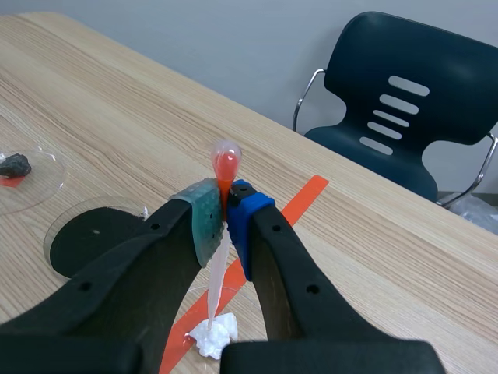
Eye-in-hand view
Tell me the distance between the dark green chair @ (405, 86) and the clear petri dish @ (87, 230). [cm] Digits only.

86.7

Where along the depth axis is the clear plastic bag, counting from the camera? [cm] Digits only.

141.2

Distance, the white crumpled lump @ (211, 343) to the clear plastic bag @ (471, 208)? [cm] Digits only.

159.8

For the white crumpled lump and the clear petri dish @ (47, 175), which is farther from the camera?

clear petri dish

